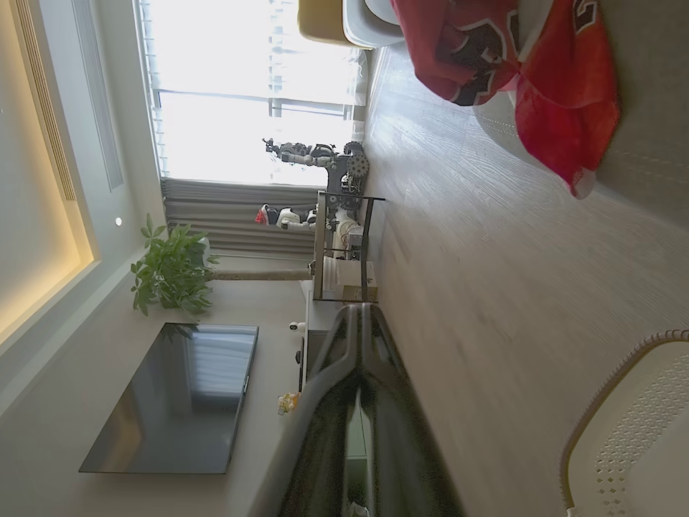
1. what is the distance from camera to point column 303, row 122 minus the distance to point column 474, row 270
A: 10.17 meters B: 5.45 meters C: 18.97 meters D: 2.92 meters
D
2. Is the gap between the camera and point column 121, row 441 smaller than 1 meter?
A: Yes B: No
B
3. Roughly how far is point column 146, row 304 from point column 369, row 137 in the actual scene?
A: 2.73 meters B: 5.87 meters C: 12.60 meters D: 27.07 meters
A
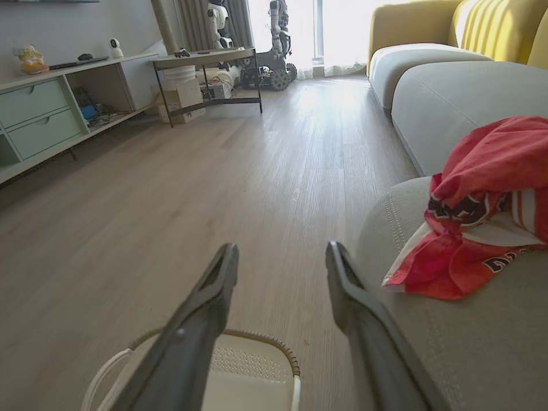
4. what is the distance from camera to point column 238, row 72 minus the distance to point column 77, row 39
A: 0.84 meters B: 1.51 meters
B
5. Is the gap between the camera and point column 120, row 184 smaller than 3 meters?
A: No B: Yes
B
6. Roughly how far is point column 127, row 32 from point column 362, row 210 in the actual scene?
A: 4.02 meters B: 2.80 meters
B
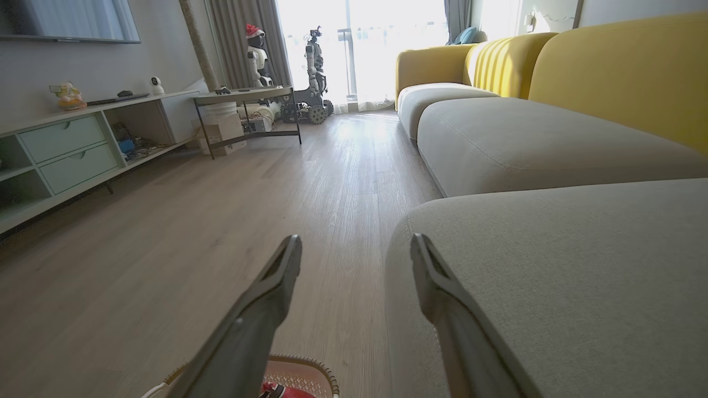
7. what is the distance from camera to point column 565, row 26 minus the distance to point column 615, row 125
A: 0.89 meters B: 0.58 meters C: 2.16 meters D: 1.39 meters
A
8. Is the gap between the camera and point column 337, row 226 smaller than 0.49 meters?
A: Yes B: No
B
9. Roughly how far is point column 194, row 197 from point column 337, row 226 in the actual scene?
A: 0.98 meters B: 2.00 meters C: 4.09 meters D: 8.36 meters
A
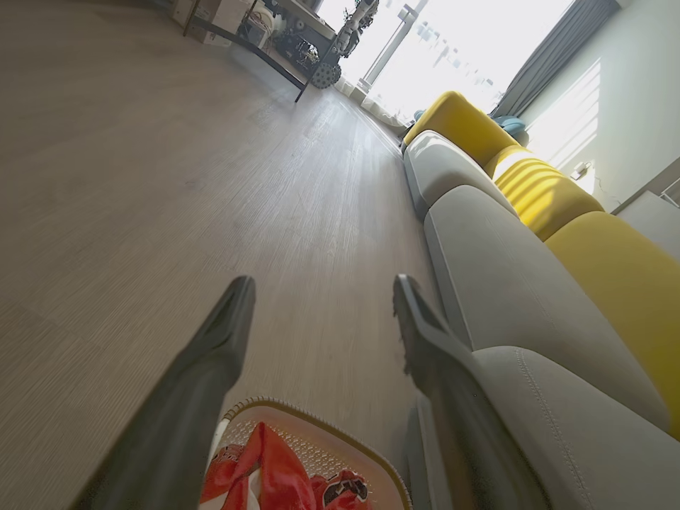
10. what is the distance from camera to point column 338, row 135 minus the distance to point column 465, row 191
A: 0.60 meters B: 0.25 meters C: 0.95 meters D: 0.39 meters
A
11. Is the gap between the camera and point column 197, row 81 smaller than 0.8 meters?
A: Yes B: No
B
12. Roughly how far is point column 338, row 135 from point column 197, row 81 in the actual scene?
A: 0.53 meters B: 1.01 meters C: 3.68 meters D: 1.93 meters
B
